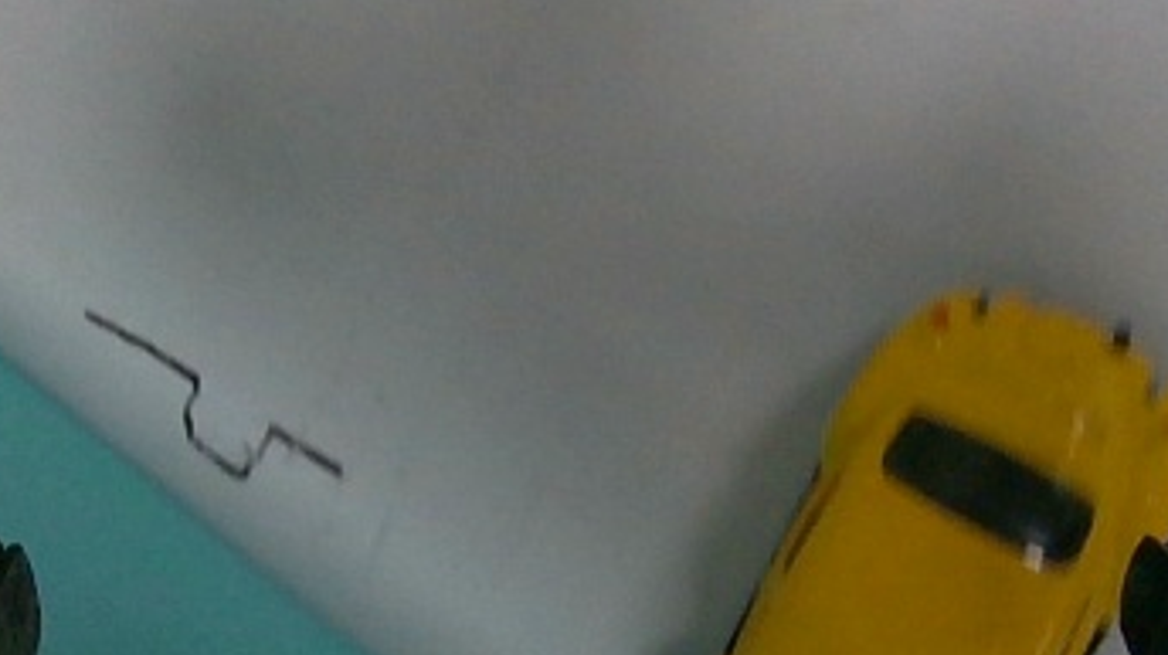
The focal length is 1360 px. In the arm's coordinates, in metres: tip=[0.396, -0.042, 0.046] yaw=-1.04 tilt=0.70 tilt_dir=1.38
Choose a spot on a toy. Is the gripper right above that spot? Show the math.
Toy: at (1006, 449)
Spot straight below the gripper: (893, 375)
Offset right in the image ≈ 0.017 m
Offset up in the image ≈ -0.007 m
Image right, in the arm's axes = (cos(yaw), sin(yaw)) = (cos(-1.04), sin(-1.04)) = (0.506, -0.862)
Image up, in the arm's axes = (-sin(yaw), cos(yaw)) = (0.862, 0.506)
Move = offset right * image right + offset up * image up = 0.017 * (0.506, -0.862) + (-0.007) * (0.862, 0.506) = (0.003, -0.018) m
Target = tip + move = (0.396, -0.042) + (0.003, -0.018) = (0.399, -0.060) m
Distance to move = sqrt(0.003^2 + (-0.018)^2) = 0.018 m
Lined up (within 0.02 m)? 0.018 < 0.02, so yes
